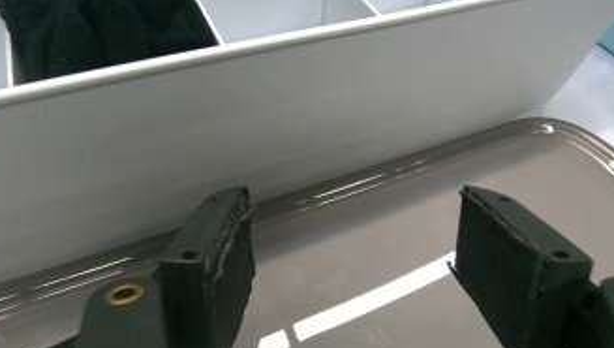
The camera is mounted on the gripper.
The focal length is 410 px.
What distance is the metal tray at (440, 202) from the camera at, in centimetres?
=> 17.1 centimetres, roughly.
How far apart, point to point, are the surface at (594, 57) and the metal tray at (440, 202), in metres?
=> It's about 0.169 metres.
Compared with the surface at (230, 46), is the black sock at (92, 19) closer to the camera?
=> No
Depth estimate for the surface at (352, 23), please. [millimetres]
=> 111 millimetres from the camera.
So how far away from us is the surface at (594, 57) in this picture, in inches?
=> I'd say 9.9 inches.
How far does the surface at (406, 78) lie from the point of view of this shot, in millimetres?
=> About 137 millimetres from the camera.
